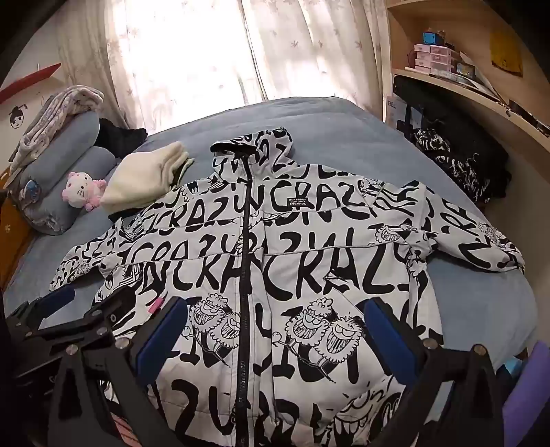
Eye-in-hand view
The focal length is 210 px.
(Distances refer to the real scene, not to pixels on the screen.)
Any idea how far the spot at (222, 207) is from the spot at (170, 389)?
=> About 0.396 m
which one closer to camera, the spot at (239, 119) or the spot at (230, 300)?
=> The spot at (230, 300)
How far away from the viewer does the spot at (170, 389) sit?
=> About 0.186 m
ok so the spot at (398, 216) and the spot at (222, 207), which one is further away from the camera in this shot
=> The spot at (222, 207)
